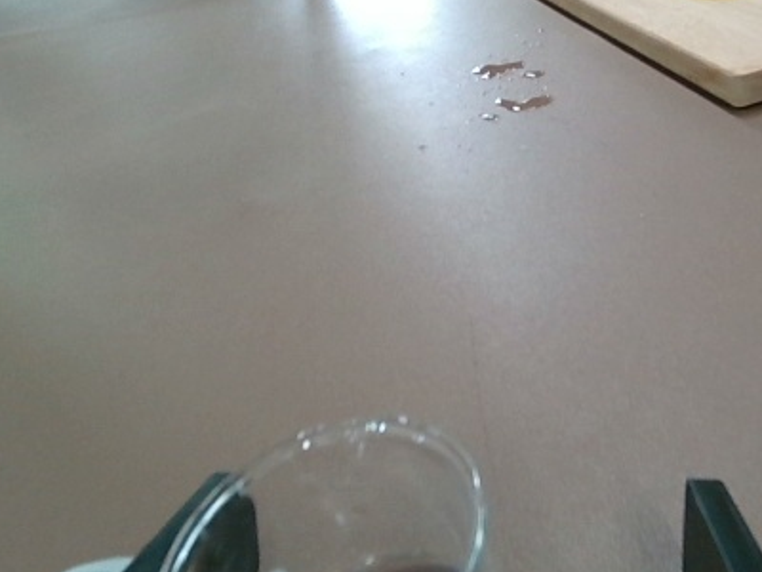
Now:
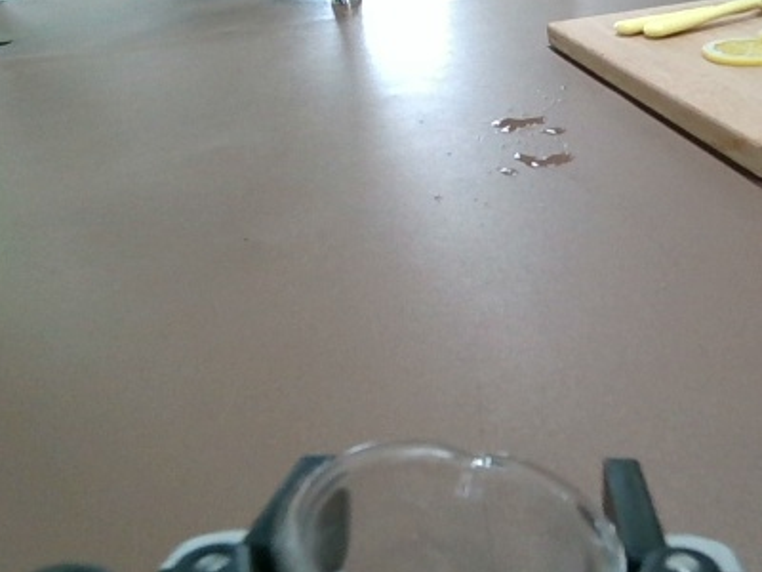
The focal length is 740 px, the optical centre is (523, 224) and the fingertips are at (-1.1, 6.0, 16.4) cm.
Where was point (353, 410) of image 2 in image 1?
[354, 351]
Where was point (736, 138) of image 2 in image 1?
[710, 69]
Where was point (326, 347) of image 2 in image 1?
[324, 296]
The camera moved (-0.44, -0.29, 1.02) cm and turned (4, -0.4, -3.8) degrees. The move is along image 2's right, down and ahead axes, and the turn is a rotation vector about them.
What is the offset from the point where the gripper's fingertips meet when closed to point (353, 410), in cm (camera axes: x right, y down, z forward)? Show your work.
Same point in image 1: (354, 351)
Lens distortion: small
With the camera's turn undone = (354, 351) rotated by (-4, 0.4, 3.8) degrees = (347, 393)
Parallax in y = 393 - 410 = -17 px
Pixels from centre = 393 - 224 = 169 px
Depth = (focal length × move down - pixels from centre × move ahead) / parallax = (740 × (-0.29) - 169 × 1.02) / (-17) = (-214.6 - 172.38) / (-17) = -386.98 / (-17) = 22.8 cm
Right of the camera = (x - centre x) × depth / focal length = (353 - 523) × 22.8 / 740 = -5.2 cm
Down from the camera = (y - centre y) × depth / focal length = (410 - 224) × 22.8 / 740 = 5.7 cm
From the fingertips = (right, down, depth) - fingertips = (-5.2, 5.7, 22.8) - (-1.1, 6.0, 16.4) = (-4.1, -0.3, 6.4) cm
Would the fingertips close on that exact spot? no
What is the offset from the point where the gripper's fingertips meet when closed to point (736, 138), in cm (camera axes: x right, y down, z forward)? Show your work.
Same point in image 1: (710, 69)
Lens distortion: small
With the camera's turn undone = (710, 69) rotated by (-4, 0.4, 3.8) degrees = (721, 135)
Parallax in x = 721 - 736 = -15 px
Pixels from centre = 721 - 523 = 198 px
Depth = (focal length × move right - pixels from centre × move ahead) / parallax = (740 × (-0.44) - 198 × 1.02) / (-15) = (-325.6 - 201.96) / (-15) = -527.56 / (-15) = 35.2 cm
Right of the camera = (x - centre x) × depth / focal length = (736 - 523) × 35.2 / 740 = 10.1 cm
Down from the camera = (y - centre y) × depth / focal length = (138 - 224) × 35.2 / 740 = -4.1 cm
From the fingertips = (right, down, depth) - fingertips = (10.1, -4.1, 35.2) - (-1.1, 6.0, 16.4) = (11.2, -10.1, 18.8) cm
Would the fingertips close on that exact spot? no
